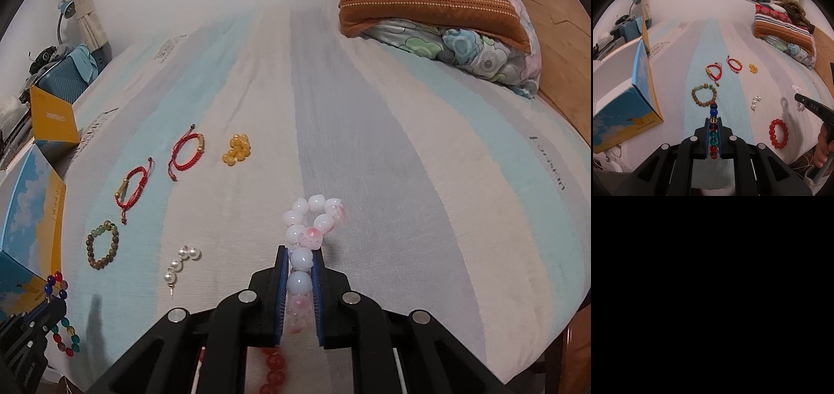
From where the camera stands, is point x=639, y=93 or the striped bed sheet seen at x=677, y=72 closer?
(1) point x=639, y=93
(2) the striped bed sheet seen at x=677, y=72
1
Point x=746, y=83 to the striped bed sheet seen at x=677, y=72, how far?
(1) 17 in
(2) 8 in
2
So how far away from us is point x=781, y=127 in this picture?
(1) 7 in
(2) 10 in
1
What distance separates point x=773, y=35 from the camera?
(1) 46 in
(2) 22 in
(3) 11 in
2
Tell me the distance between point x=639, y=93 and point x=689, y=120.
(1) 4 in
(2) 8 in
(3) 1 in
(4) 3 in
1
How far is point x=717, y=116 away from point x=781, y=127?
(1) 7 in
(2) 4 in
1
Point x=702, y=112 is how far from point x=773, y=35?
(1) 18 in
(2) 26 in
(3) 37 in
3
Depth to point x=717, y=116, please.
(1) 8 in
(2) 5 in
1
